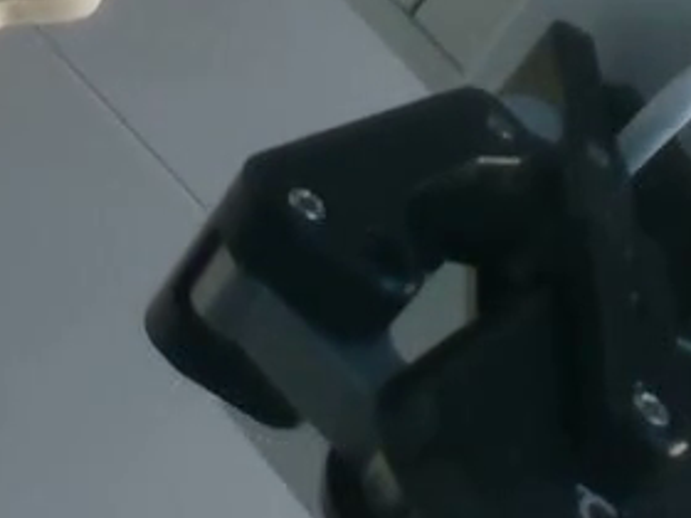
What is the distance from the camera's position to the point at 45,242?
1323 mm

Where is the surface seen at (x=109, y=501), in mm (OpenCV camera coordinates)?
(-201, 207, 1275)

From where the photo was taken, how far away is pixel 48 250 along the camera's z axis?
4.334ft

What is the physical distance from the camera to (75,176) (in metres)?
1.336

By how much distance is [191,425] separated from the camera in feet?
4.246

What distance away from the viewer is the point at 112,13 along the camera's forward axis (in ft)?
4.495

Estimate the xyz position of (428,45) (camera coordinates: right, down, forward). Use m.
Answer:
(0.028, -0.072, 0.505)

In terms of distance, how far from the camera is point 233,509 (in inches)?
50.33

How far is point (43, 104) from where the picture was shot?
1.349m

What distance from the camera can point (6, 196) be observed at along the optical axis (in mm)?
1331

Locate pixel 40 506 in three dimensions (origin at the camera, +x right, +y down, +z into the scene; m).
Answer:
(-0.258, 0.210, 1.272)

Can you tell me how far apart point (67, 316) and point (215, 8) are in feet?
1.021

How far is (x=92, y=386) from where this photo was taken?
4.257 feet
